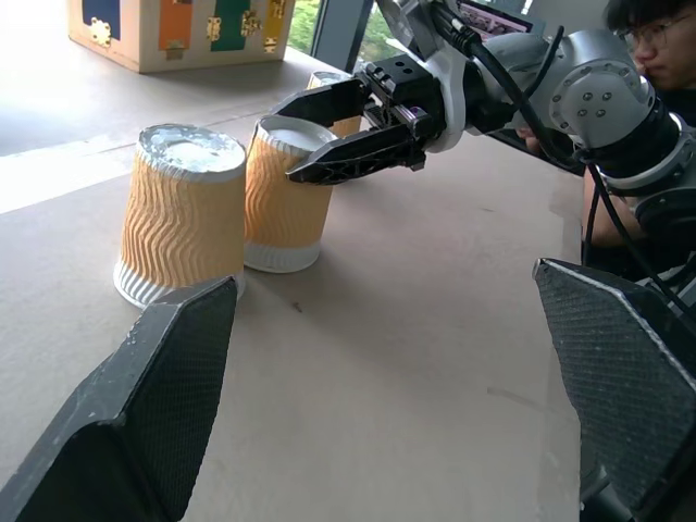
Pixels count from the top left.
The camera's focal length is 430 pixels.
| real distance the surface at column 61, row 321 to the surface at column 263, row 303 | 102 mm |
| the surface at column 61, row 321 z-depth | 205 mm |
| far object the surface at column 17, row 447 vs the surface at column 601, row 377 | the surface at column 17, row 447 |
